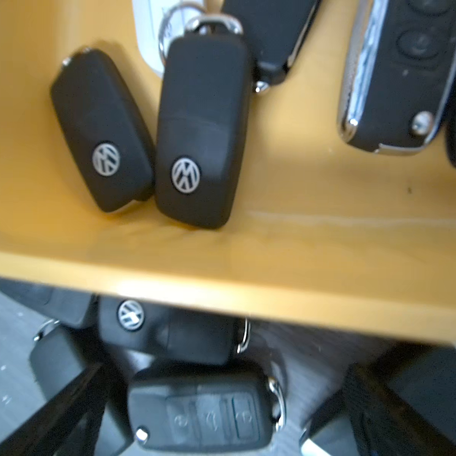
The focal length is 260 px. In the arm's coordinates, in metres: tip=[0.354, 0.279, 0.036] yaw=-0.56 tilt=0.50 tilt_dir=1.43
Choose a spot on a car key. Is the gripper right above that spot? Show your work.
Car key: at (206, 410)
Where the gripper would land: (239, 363)
Offset right in the image ~ -0.013 m
Offset up in the image ~ -0.017 m
Image right, in the arm's axes = (cos(yaw), sin(yaw)) = (cos(-0.56), sin(-0.56)) = (0.847, -0.531)
Image up, in the arm's axes = (-sin(yaw), cos(yaw)) = (0.531, 0.847)
Move = offset right * image right + offset up * image up = -0.013 * (0.847, -0.531) + (-0.017) * (0.531, 0.847) = (-0.020, -0.007) m
Goal = tip + move = (0.354, 0.279) + (-0.020, -0.007) = (0.334, 0.272) m
Distance to move = sqrt((-0.020)**2 + (-0.007)**2) = 0.021 m
Lined up (within 0.02 m)? 0.021 >= 0.02, so no
